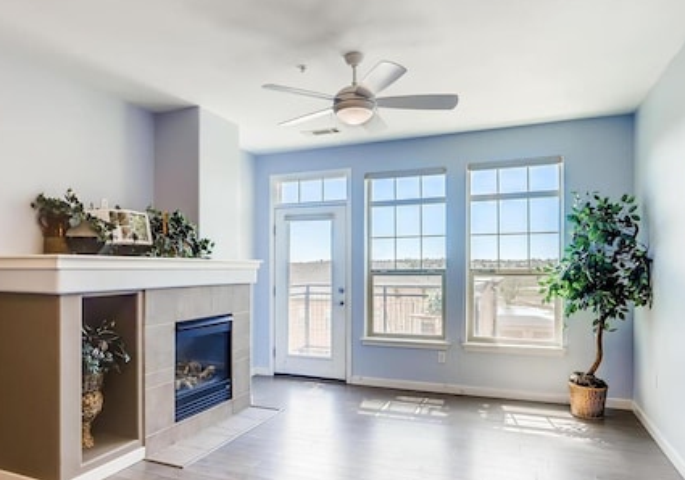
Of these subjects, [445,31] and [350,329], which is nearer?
[445,31]

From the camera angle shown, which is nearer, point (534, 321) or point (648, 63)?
point (648, 63)

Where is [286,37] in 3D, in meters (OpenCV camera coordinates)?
(-0.36, -1.24, 3.24)

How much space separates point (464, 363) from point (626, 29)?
129 inches

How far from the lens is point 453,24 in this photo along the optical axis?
320 cm

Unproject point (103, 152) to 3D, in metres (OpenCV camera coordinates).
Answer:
(-1.94, -0.71, 3.99)

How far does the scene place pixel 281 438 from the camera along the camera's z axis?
3.77m

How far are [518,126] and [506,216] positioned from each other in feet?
2.95

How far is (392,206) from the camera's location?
586cm

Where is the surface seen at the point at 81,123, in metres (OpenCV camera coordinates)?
(-2.01, -0.89, 3.78)

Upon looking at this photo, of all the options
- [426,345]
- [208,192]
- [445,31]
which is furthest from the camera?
[426,345]

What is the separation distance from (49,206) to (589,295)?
14.3 feet

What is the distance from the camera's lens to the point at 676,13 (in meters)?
3.21

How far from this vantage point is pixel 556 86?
170 inches

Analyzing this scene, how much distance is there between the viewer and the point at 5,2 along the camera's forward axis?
265 centimetres

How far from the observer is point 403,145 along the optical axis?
5797 mm

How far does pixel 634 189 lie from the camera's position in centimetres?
505

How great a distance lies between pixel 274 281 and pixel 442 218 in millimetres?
2122

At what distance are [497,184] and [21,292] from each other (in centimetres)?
450

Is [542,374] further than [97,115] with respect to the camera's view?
Yes

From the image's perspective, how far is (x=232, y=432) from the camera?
387 cm

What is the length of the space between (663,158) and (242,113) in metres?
3.40

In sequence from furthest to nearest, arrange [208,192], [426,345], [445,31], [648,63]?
[426,345] > [208,192] > [648,63] > [445,31]
